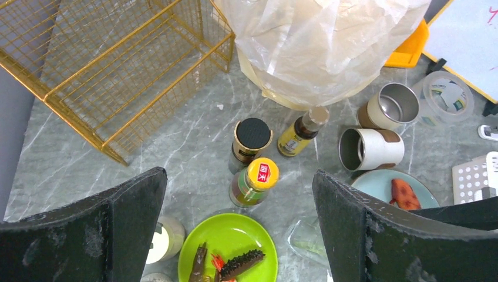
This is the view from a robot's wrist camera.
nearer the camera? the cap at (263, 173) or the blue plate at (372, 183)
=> The cap is the nearer one.
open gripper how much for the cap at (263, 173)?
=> Looks like 3.1 cm.
